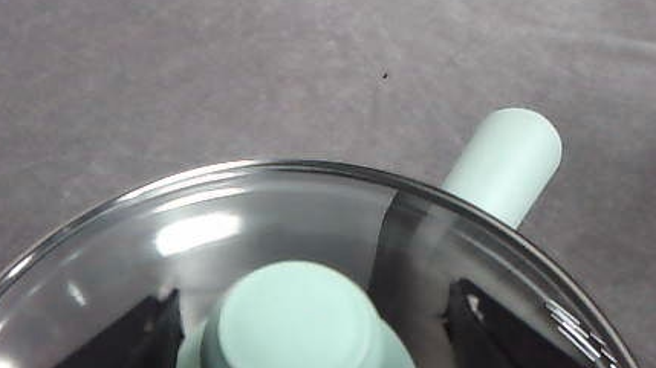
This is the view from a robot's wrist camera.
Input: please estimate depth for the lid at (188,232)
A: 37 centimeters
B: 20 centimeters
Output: B: 20 centimeters
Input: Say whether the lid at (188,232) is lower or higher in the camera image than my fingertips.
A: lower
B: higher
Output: B: higher
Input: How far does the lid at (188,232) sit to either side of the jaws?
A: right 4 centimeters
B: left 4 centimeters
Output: B: left 4 centimeters
